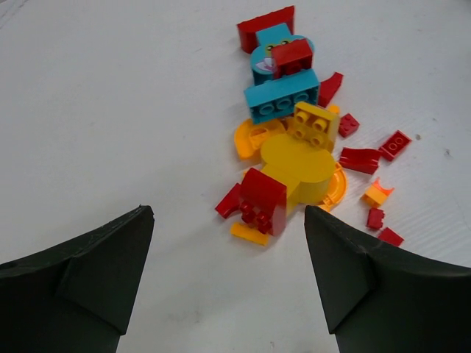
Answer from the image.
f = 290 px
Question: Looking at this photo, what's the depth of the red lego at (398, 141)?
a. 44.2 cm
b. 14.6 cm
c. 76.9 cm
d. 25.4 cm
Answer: d. 25.4 cm

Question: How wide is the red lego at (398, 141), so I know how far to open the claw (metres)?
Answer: 0.015 m

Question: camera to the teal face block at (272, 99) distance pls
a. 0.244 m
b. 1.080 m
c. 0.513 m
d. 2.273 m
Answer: a. 0.244 m

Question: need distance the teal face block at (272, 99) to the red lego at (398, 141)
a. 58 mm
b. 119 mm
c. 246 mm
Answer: b. 119 mm

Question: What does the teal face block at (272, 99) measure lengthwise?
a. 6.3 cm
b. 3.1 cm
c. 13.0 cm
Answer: a. 6.3 cm

